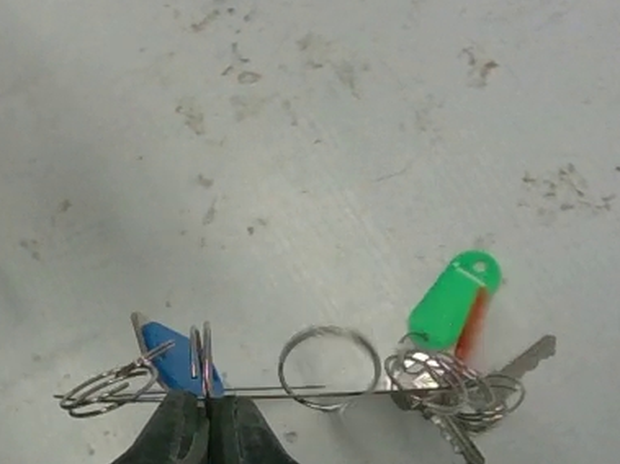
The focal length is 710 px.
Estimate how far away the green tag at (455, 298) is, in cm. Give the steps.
Real size ≈ 4.9 cm
Edge pixels: (418, 344), (490, 257)
Apparent size = √((490 − 418)² + (344 − 257)²) = 113 px
Distance from the camera = focal length × real size / apparent size = 710 × 4.9 / 113 = 30.8 cm
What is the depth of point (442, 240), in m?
0.31
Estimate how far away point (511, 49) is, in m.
0.32
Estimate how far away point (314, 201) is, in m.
0.32
